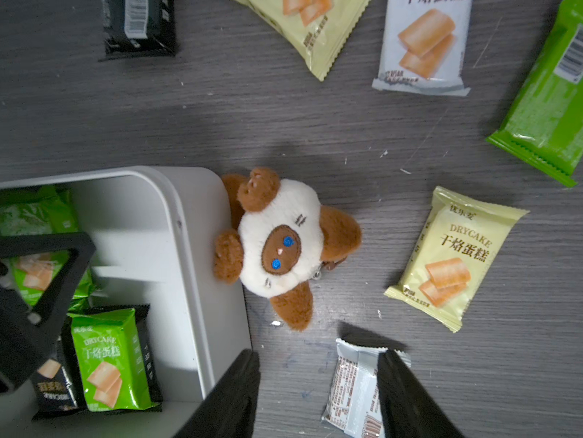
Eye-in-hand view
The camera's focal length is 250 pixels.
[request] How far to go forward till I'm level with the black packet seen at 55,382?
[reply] 0.052m
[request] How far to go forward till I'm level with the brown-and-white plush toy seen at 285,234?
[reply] 0.064m
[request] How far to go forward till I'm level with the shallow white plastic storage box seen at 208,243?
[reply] 0.066m
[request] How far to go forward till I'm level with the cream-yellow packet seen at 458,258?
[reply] 0.068m
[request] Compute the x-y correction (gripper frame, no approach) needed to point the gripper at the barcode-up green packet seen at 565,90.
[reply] right 0.131m, up 0.087m
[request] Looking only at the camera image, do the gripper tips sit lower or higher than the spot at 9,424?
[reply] higher
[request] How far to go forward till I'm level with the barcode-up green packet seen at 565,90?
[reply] 0.089m
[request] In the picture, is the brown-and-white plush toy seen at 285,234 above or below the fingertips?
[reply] above
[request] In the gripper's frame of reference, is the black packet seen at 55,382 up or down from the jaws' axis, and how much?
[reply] down 0.100m
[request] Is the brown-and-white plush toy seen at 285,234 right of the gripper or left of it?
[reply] left
